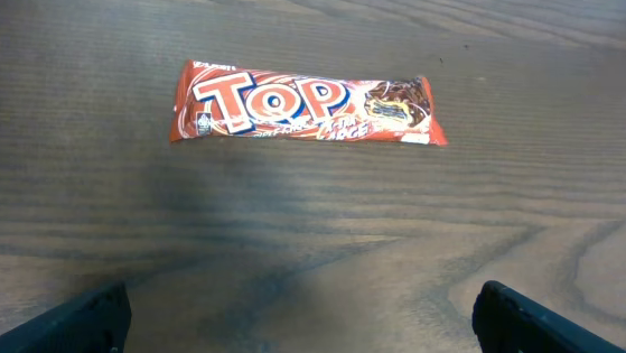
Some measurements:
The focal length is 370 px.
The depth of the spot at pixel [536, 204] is 261 mm.
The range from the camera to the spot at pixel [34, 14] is 210 mm.
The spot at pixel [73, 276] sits 159 mm from the camera.
